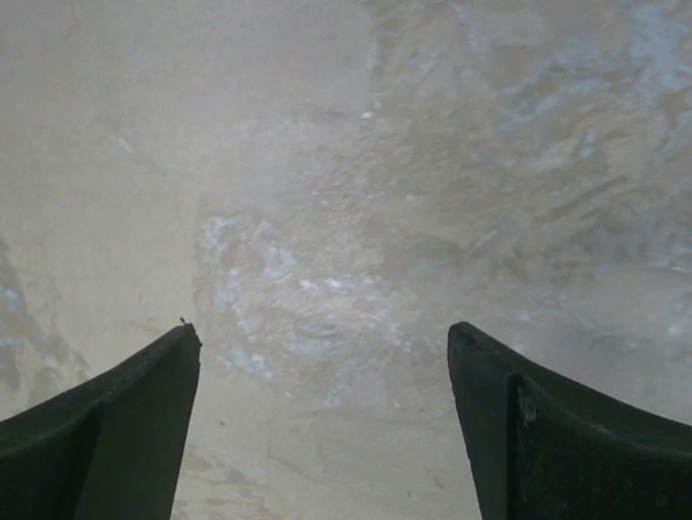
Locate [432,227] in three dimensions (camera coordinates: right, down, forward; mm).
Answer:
(30, -11, 187)

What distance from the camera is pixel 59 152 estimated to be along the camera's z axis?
0.249 metres

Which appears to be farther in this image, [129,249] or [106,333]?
[106,333]

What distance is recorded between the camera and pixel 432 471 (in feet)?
0.711

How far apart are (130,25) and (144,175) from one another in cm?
6.1

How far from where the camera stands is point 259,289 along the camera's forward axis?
0.224m

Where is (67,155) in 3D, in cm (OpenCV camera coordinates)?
(-13.3, -5.0, 24.7)

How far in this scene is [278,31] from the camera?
188 millimetres

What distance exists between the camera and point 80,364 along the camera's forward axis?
0.290 metres

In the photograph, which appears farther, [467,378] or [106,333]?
[106,333]

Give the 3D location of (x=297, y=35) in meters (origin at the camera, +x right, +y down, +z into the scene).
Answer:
(-0.017, -0.078, 0.186)

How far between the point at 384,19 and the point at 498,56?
3.8cm

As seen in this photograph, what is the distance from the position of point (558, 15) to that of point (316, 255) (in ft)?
0.371

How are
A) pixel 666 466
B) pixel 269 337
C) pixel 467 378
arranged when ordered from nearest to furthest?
pixel 666 466, pixel 467 378, pixel 269 337

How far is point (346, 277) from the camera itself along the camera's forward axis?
206mm

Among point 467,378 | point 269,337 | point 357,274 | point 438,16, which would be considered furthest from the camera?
point 269,337

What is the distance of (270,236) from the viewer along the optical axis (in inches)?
8.46

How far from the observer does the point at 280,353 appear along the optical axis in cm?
23.0

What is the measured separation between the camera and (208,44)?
0.658 feet

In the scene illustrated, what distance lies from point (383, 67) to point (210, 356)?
150mm

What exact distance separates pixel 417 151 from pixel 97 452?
13.5 cm

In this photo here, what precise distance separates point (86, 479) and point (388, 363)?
0.143 m

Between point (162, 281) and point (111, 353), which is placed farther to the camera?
point (111, 353)
